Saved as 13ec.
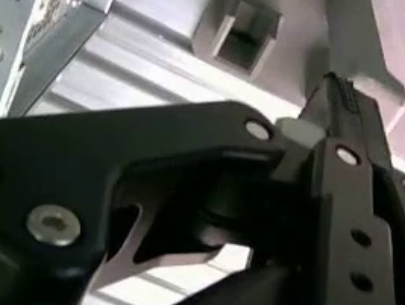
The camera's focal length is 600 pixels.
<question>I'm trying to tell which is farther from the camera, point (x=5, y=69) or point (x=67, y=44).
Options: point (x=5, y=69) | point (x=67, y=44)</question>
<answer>point (x=67, y=44)</answer>
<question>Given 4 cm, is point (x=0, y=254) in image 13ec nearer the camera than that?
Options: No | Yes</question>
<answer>No</answer>
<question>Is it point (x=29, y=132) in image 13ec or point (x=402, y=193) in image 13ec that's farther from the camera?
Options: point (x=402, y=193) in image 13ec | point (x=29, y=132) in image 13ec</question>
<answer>point (x=402, y=193) in image 13ec</answer>
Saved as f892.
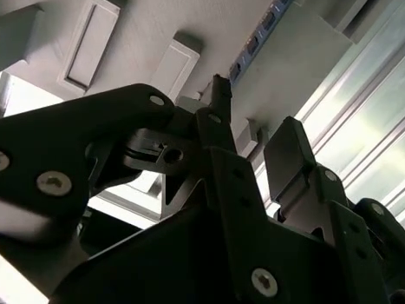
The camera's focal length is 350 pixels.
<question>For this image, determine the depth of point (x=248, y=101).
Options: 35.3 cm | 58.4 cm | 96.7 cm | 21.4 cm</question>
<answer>21.4 cm</answer>
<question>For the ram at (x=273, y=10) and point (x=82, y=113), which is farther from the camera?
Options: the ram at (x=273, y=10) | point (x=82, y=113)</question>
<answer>the ram at (x=273, y=10)</answer>
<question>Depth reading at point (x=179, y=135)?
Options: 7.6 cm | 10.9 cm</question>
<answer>10.9 cm</answer>
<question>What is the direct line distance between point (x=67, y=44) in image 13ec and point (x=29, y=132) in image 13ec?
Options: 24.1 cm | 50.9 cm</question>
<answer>24.1 cm</answer>
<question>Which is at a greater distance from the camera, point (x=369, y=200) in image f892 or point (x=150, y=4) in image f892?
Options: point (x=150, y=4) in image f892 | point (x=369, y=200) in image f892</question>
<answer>point (x=150, y=4) in image f892</answer>
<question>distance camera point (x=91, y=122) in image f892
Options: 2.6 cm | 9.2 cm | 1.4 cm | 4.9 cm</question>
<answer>9.2 cm</answer>
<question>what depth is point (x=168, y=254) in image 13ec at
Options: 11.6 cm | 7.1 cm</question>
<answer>11.6 cm</answer>
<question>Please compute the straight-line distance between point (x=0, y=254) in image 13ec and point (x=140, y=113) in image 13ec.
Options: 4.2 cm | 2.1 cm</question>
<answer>4.2 cm</answer>
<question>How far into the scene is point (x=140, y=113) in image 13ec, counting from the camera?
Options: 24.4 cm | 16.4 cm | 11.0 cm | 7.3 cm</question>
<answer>11.0 cm</answer>
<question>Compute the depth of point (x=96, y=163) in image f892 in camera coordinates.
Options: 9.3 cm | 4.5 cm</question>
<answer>9.3 cm</answer>
